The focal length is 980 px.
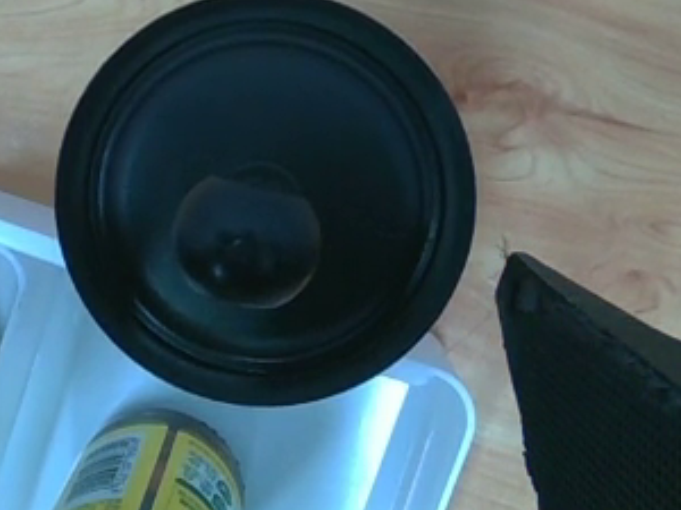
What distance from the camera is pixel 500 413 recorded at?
26.3 cm

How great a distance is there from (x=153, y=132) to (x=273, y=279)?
0.091 feet

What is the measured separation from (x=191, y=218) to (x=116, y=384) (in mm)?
138

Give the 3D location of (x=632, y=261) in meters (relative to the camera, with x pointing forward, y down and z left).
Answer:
(0.256, 0.001, -0.073)

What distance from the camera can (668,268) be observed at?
0.843 feet

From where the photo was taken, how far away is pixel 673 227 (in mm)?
255

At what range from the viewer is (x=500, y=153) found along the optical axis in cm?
25.0

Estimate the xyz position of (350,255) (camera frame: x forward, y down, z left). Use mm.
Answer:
(141, 0, -1)

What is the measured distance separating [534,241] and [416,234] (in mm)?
120

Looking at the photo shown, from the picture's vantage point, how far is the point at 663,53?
247 mm

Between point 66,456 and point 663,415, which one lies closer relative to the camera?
point 663,415

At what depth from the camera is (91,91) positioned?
0.456 ft

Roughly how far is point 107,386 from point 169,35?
0.143m

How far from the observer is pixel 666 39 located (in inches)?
9.69

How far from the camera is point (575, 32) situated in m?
0.245

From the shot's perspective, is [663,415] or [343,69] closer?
[663,415]

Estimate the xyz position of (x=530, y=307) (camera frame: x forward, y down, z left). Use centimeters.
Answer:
(13.3, 0.6, -2.4)

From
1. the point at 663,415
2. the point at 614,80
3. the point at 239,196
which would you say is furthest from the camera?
the point at 614,80

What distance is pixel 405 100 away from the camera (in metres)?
0.137

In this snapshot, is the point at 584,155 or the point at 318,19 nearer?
the point at 318,19

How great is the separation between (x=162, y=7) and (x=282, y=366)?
12.9 cm

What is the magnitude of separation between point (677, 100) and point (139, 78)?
6.28 inches

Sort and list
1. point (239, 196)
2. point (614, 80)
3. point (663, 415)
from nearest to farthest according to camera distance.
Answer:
point (663, 415) → point (239, 196) → point (614, 80)
